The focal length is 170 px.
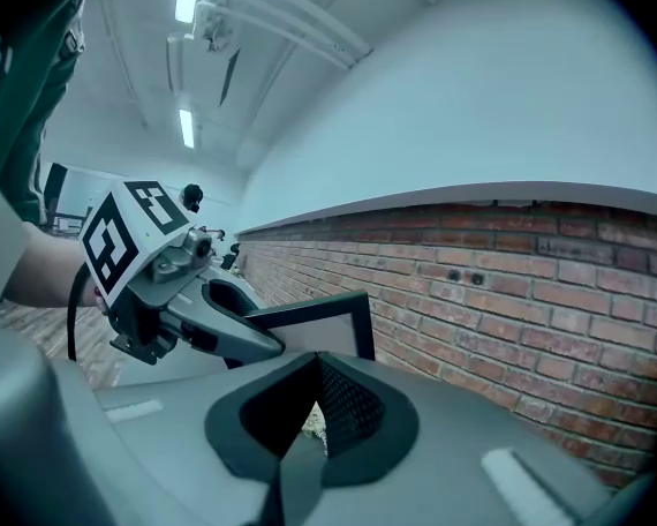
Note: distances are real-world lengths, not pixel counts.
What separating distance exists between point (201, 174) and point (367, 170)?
456.3 centimetres

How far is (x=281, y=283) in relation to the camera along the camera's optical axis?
1.453m

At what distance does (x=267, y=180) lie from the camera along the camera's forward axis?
2089 mm

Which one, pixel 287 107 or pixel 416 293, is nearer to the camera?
pixel 416 293

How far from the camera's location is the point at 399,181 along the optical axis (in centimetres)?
54.6

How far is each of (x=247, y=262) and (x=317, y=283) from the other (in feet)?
6.976

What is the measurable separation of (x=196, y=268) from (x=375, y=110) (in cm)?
102.3

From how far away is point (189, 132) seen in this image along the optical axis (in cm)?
206.0

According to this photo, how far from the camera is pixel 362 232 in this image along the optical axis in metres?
0.830

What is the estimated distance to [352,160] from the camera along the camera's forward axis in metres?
0.777

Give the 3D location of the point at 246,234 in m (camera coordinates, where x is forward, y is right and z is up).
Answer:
(3.154, -1.609, 0.561)

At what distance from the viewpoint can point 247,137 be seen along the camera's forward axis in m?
2.643

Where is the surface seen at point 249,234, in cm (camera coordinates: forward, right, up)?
(294.0, -143.0, 52.0)

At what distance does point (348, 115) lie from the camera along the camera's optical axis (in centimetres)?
87.7

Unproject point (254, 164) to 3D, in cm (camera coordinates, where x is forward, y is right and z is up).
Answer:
(357.9, -173.8, 234.9)

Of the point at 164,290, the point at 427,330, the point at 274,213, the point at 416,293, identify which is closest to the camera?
the point at 164,290

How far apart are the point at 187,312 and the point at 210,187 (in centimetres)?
475.5

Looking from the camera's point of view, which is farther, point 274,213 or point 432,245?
point 274,213

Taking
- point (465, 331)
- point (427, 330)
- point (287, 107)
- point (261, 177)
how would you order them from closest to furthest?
point (465, 331)
point (427, 330)
point (287, 107)
point (261, 177)

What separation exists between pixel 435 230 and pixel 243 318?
633 mm

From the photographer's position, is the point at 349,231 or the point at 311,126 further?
the point at 311,126

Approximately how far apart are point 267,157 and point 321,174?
2191 mm

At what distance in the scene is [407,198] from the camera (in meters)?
0.559
